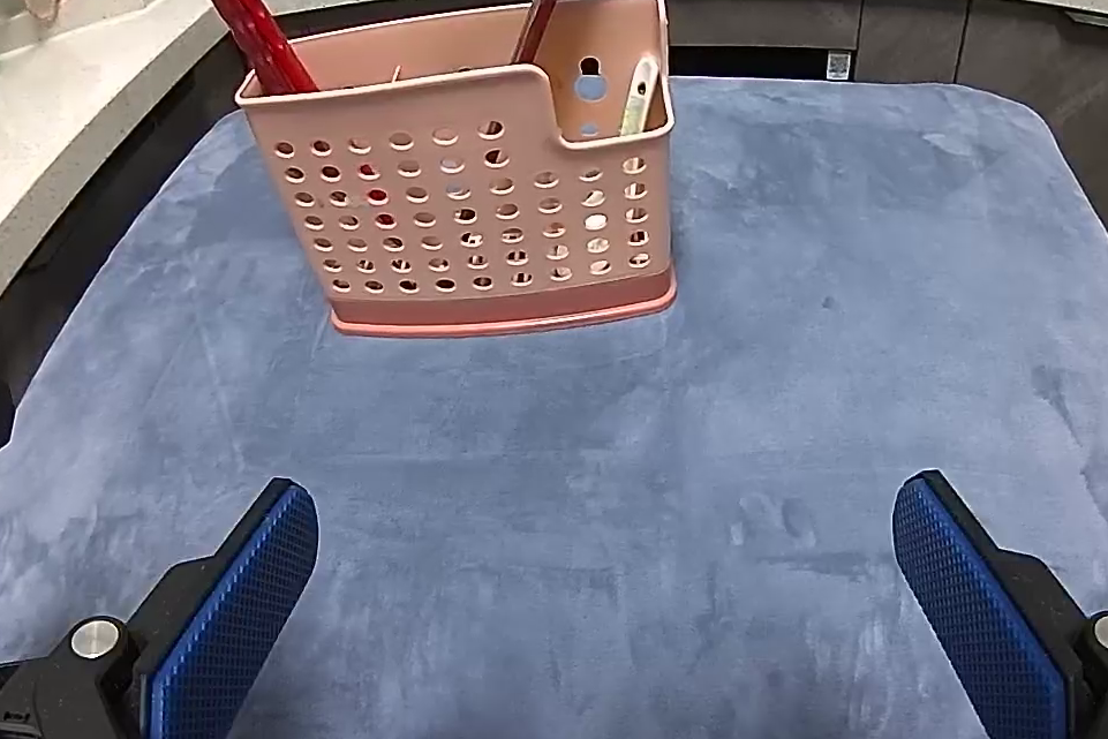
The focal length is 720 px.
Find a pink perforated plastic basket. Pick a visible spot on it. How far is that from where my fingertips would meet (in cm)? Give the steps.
Where the fingertips would meet: at (612, 484), depth ≈ 12.9 cm
Pink perforated plastic basket: at (458, 191), depth ≈ 30.4 cm
Ahead = object depth − fingertip depth = 30.4 − 12.9 = 17.5 cm
Right of the fingertips ≈ -6.5 cm
Down from the fingertips ≈ -7.8 cm
Distance = √(ahead² + right² + down²) = √(17.5² + (-6.5)² + (-7.8)²) = 20.2 cm
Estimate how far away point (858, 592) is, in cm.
25.2
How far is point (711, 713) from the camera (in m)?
0.225
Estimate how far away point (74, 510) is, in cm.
29.1
